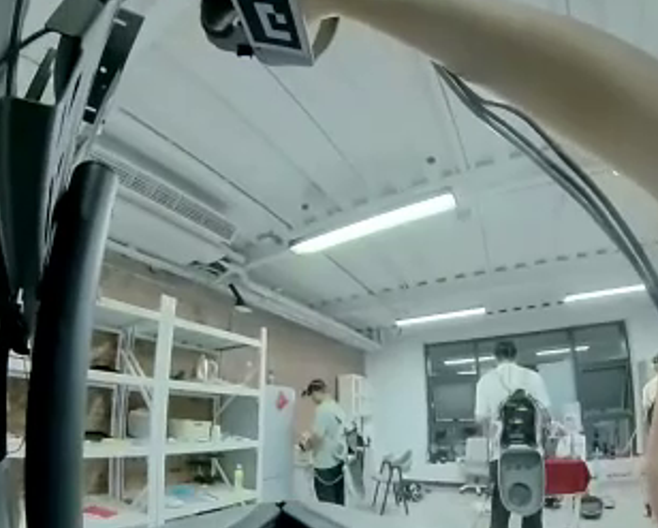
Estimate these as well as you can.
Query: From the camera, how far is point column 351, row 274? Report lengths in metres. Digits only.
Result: 3.87
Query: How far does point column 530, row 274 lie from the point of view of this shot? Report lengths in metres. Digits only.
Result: 3.57
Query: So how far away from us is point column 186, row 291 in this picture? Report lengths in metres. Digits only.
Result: 2.78
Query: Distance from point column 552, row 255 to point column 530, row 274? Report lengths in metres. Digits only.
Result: 0.33
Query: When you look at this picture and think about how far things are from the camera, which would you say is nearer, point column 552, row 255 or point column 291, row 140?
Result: point column 291, row 140
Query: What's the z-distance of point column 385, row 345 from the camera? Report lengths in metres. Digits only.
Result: 5.47
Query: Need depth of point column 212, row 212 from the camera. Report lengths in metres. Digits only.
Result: 2.25
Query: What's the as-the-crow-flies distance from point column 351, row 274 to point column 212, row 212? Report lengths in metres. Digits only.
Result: 2.01
